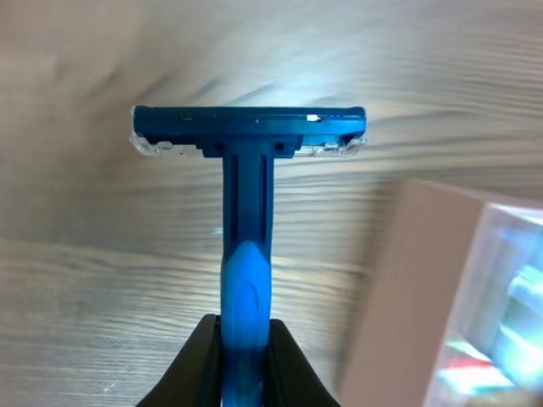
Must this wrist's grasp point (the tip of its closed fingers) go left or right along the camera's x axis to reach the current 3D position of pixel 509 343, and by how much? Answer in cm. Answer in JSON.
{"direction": "right", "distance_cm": 12.7}

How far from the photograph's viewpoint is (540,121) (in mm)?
278

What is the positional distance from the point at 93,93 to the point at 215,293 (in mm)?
159

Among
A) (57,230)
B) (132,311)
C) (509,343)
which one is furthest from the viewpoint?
(132,311)

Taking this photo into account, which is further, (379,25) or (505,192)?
(505,192)

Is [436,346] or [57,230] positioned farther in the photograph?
[57,230]

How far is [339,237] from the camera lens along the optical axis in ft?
0.897

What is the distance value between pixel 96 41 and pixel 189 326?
8.01 inches

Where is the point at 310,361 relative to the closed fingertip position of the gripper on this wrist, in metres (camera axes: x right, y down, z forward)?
(0.039, 0.091, 0.198)

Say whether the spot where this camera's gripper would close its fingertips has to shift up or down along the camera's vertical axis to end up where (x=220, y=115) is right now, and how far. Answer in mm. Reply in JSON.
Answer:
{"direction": "up", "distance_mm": 52}

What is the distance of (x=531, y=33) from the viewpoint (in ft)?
0.859

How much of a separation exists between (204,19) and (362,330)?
0.241 m

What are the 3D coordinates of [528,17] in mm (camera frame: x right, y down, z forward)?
(171, -124, 259)

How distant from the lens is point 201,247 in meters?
0.257

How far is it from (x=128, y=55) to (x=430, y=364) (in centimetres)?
24.9

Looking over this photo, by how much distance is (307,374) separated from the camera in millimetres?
64

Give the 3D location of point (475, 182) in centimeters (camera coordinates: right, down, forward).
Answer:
(14.9, -1.5, 28.1)

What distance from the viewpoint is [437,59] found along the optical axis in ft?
0.837

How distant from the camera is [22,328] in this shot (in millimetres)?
247

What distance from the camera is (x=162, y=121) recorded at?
0.241 ft

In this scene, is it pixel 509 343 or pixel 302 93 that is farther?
pixel 302 93

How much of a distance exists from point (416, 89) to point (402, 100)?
0.012m

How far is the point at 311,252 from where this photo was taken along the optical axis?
27.2 cm

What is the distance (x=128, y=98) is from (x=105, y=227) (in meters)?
0.087

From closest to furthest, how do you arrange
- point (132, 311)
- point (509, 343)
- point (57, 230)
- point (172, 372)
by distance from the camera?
point (172, 372)
point (509, 343)
point (57, 230)
point (132, 311)

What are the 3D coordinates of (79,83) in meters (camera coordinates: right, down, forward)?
(-0.120, -0.075, 0.219)

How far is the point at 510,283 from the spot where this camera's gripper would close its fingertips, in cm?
16.2
